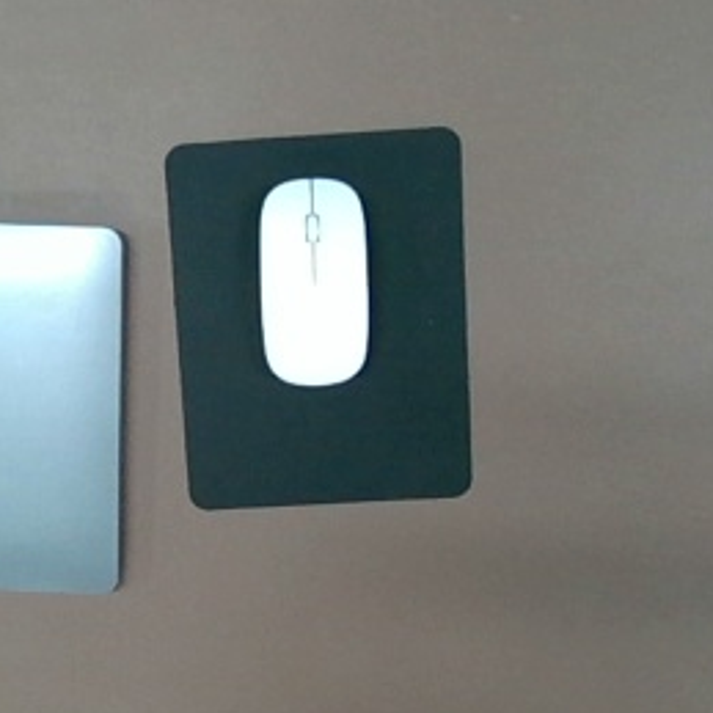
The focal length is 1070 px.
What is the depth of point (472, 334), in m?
0.61
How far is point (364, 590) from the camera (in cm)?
63.2
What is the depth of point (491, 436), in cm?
61.6
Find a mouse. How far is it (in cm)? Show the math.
Pixel: (312, 218)
Endpoints: (313, 177), (313, 386)
Size in pixels = 386 − 177 = 209 px
True size ≈ 11.4 cm
Depth = focal length × true size ÷ size in pixels = 1070 × 11.4 ÷ 209 = 58.4 cm
